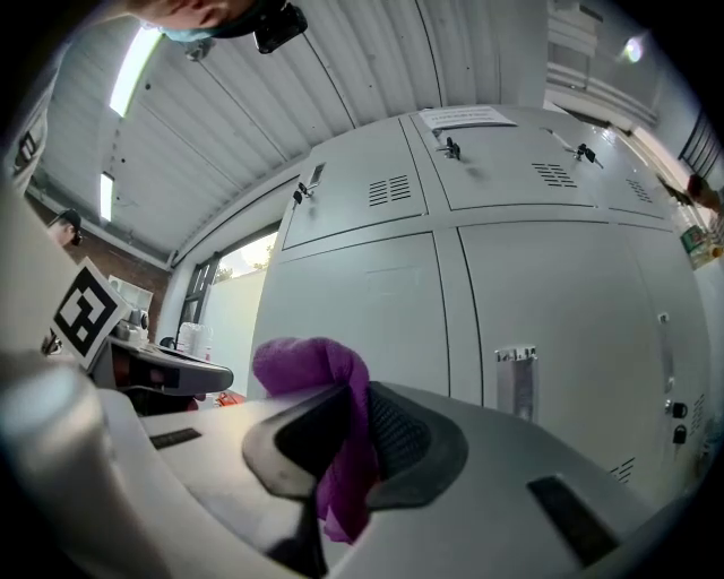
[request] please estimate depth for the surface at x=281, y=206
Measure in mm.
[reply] ~1551 millimetres
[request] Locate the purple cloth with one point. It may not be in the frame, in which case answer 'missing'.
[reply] x=322, y=379
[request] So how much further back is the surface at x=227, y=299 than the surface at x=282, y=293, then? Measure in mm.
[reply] ~1487 millimetres
